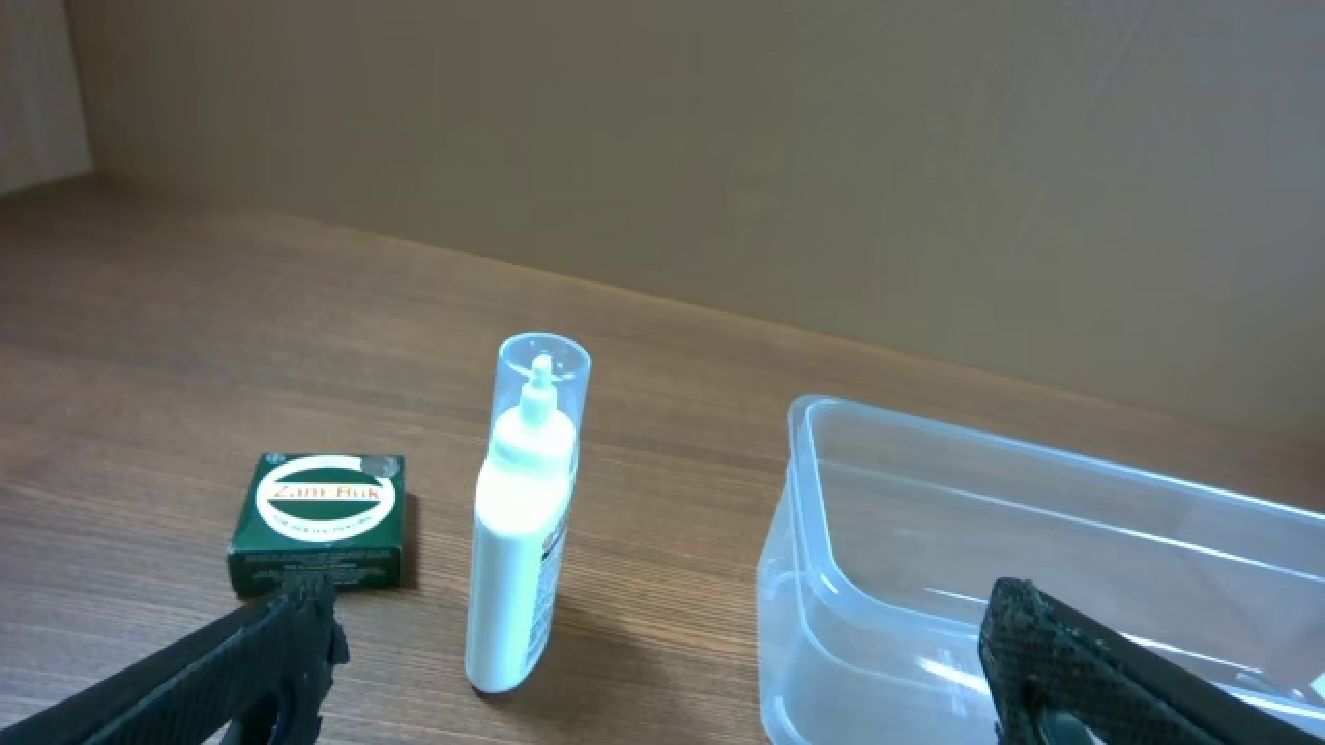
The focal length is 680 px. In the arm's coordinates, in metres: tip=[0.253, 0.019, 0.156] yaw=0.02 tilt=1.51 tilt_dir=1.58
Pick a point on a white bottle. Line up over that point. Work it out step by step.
White bottle: pixel (518, 541)
Spot straight below the gripper: below the picture
Error right in the picture ≈ -0.028 m
Error up in the picture ≈ 0.091 m
Picture right, in the arm's axes = (cos(yaw), sin(yaw)) = (cos(0.02), sin(0.02)) = (1.000, 0.020)
Picture up, in the arm's axes = (-sin(yaw), cos(yaw)) = (-0.020, 1.000)
Move = error right · picture right + error up · picture up = -0.028 · (1.000, 0.020) + 0.091 · (-0.020, 1.000) = (-0.030, 0.090) m
New position = tip + move = (0.253, 0.019) + (-0.030, 0.090) = (0.223, 0.109) m
Length of the move = √((-0.030)² + 0.090²) = 0.095 m
Lined up already (within 0.02 m)? 0.095 ≥ 0.02, so no
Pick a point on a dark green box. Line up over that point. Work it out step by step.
Dark green box: pixel (317, 524)
Spot straight below the gripper: below the picture
Error right in the picture ≈ -0.115 m
Error up in the picture ≈ 0.144 m
Picture right, in the arm's axes = (cos(yaw), sin(yaw)) = (cos(0.02), sin(0.02)) = (1.000, 0.020)
Picture up, in the arm's axes = (-sin(yaw), cos(yaw)) = (-0.020, 1.000)
Move = error right · picture right + error up · picture up = -0.115 · (1.000, 0.020) + 0.144 · (-0.020, 1.000) = (-0.118, 0.142) m
New position = tip + move = (0.253, 0.019) + (-0.118, 0.142) = (0.135, 0.161) m
Length of the move = √((-0.118)² + 0.142²) = 0.185 m
Lined up already (within 0.02 m)? 0.185 ≥ 0.02, so no
